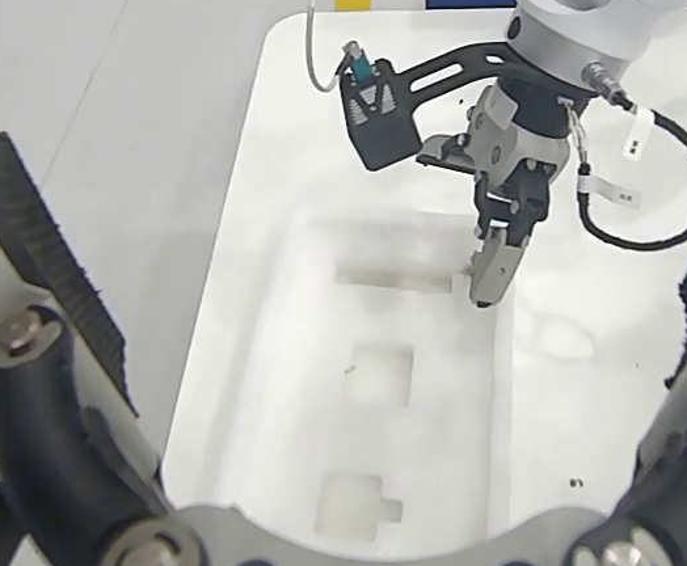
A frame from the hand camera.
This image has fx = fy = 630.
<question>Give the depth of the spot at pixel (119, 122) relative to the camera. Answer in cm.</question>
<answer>About 149.6cm.</answer>
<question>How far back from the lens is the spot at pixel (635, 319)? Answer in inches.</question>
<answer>About 20.5in.</answer>
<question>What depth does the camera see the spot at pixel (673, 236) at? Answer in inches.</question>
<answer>About 21.6in.</answer>
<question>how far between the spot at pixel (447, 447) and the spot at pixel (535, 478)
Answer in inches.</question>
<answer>About 2.8in.</answer>
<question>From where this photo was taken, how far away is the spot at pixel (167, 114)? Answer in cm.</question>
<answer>About 148.6cm.</answer>
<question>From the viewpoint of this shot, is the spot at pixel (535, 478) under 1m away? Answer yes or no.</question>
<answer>Yes.</answer>
